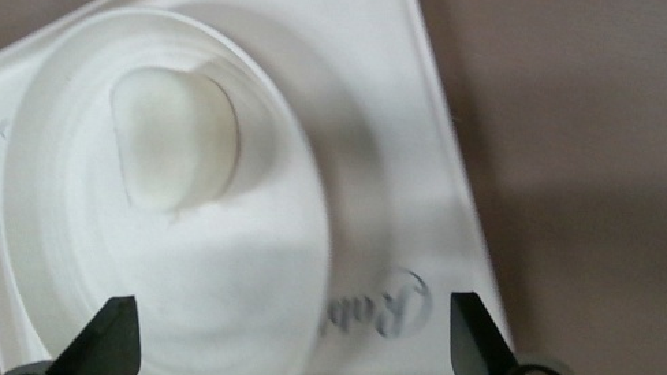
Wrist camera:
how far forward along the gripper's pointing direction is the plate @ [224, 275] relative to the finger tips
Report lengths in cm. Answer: roughly 8.6 cm
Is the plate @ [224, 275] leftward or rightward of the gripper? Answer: left
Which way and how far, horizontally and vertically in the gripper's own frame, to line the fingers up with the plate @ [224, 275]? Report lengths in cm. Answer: left by 3.9 cm and down by 2.9 cm
